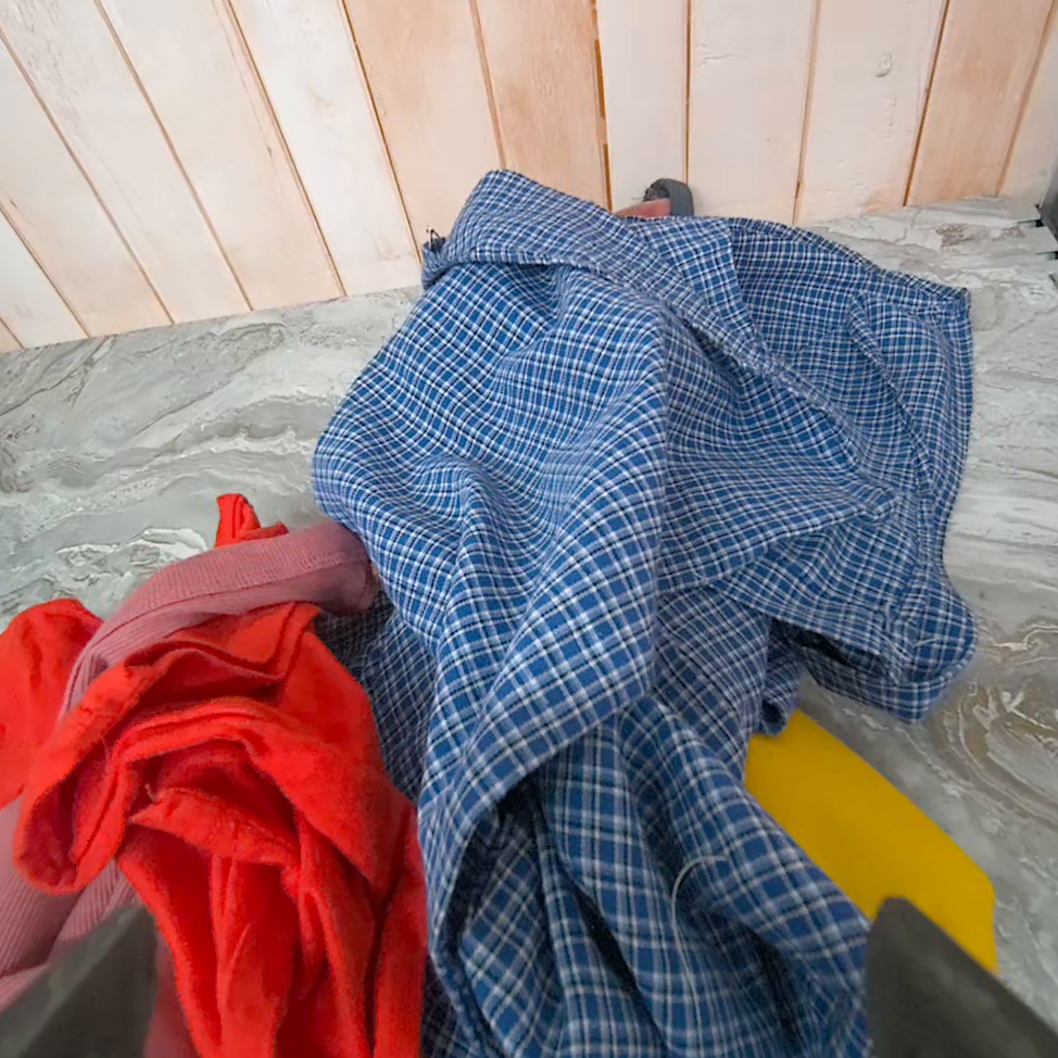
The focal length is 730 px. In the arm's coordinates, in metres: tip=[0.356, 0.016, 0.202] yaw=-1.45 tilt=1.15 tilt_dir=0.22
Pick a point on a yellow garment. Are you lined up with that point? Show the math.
Yellow garment: pixel (849, 822)
Where the gripper would land if lowered straight down: (575, 1016)
Gap right in the picture: about 0.077 m
Gap up in the picture: about 0.051 m
Picture right, in the arm's axes = (cos(yaw), sin(yaw)) = (cos(-1.45), sin(-1.45)) = (0.121, -0.993)
Picture up, in the arm's axes = (-sin(yaw), cos(yaw)) = (0.993, 0.121)
Move = gap right * picture right + gap up * picture up = 0.077 * (0.121, -0.993) + 0.051 * (0.993, 0.121) = (0.060, -0.070) m
New position = tip + move = (0.356, 0.016) + (0.060, -0.070) = (0.416, -0.054) m
Distance to move = sqrt(0.060^2 + (-0.070)^2) = 0.092 m
Lined up (within 0.02 m)? 0.092 >= 0.02, so no
